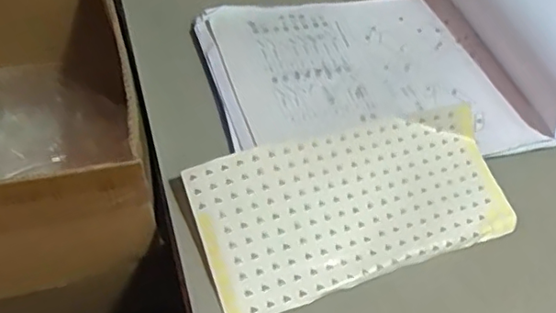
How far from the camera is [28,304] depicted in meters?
0.51

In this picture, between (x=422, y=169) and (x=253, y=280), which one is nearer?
(x=253, y=280)

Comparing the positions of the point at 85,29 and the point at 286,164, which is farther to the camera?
the point at 85,29

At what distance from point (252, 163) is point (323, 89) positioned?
11.4 cm

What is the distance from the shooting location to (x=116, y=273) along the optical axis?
0.51m

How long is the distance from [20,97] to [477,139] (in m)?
0.46

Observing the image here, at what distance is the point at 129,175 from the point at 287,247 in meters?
0.12

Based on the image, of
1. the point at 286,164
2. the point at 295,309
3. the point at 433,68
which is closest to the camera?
the point at 295,309

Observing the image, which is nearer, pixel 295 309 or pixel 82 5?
pixel 295 309

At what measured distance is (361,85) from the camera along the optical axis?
1.751 feet

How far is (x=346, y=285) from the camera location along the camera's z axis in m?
0.42

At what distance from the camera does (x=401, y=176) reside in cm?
46.9

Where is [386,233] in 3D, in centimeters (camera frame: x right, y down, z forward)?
(8.4, 5.9, 44.3)

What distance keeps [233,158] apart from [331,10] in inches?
8.51

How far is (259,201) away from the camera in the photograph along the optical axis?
44.2 cm

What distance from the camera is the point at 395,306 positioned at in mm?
413

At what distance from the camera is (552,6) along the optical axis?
54.1 cm

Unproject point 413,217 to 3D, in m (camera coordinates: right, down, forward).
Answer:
(0.107, 0.047, 0.451)

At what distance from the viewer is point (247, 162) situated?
456mm

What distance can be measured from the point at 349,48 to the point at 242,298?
26.7 centimetres

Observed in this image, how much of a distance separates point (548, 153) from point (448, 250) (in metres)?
0.15

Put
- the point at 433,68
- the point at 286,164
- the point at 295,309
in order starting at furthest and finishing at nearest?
the point at 433,68, the point at 286,164, the point at 295,309

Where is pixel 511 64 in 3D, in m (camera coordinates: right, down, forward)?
(0.233, -0.091, 0.575)
